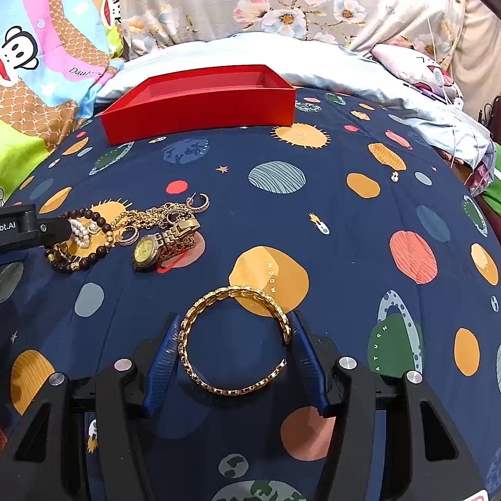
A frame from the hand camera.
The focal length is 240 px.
Scanning this image left to right, as in English, would you reach the gold watch before or after the centre? -> before
Should the camera swing left or right to carry the gold watch away from the centre of the view? -> right
